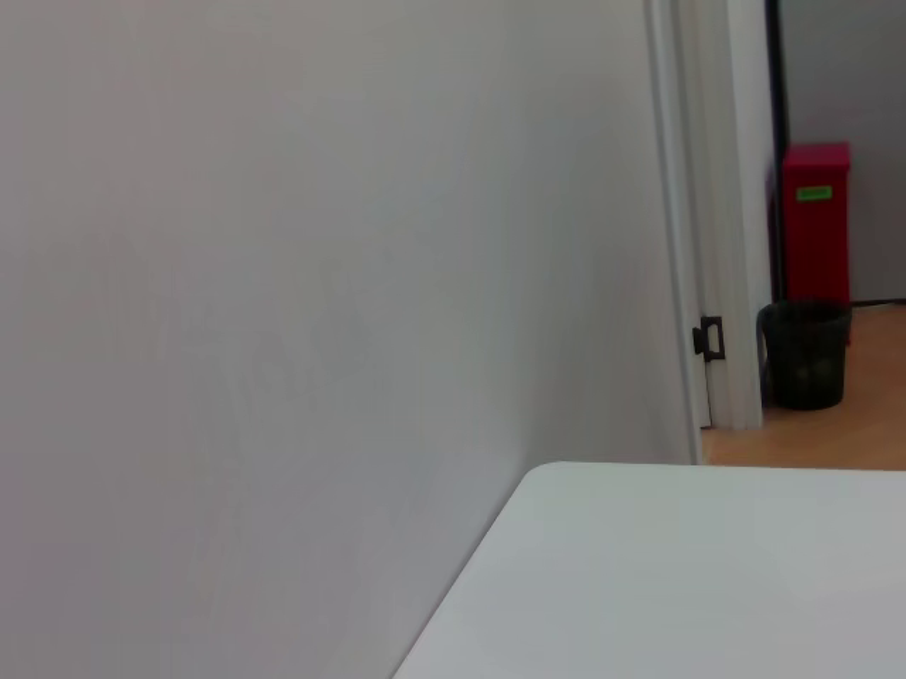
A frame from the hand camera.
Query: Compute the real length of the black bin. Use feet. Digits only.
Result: 1.0
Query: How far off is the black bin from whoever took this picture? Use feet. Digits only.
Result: 7.8
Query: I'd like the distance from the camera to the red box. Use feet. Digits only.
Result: 8.7
